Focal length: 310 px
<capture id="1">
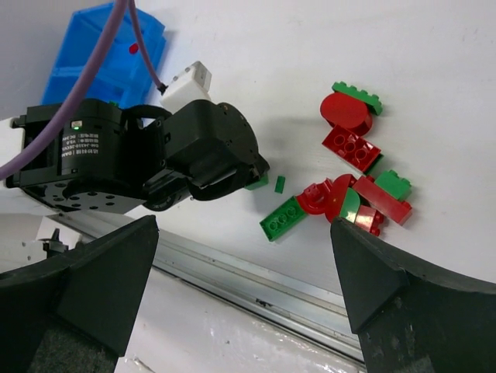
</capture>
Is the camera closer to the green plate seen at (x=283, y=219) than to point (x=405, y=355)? Nope
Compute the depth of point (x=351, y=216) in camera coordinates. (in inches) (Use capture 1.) 13.4 inches
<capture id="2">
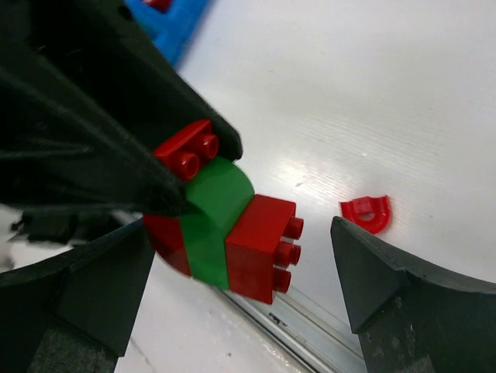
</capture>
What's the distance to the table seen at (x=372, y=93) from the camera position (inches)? 13.8 inches
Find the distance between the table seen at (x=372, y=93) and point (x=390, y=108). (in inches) 1.1 inches
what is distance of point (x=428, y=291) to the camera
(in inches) 2.6 inches
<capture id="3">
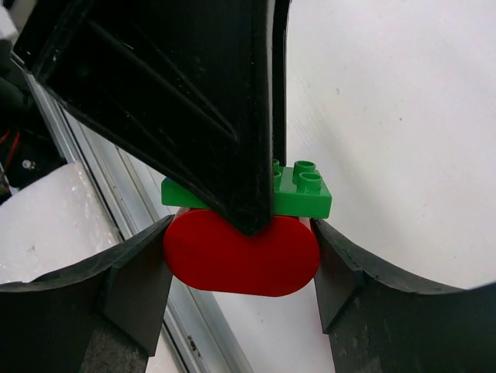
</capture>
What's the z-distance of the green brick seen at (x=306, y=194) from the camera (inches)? 4.4 inches
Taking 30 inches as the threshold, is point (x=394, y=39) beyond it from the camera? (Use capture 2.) Nope
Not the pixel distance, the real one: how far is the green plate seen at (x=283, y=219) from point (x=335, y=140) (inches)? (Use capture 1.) 4.9 inches
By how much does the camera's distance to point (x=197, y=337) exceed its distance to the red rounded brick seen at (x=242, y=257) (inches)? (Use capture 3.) 8.0 inches
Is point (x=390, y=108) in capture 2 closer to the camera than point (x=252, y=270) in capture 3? Nope
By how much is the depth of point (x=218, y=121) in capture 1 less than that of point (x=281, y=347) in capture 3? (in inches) 3.0 inches
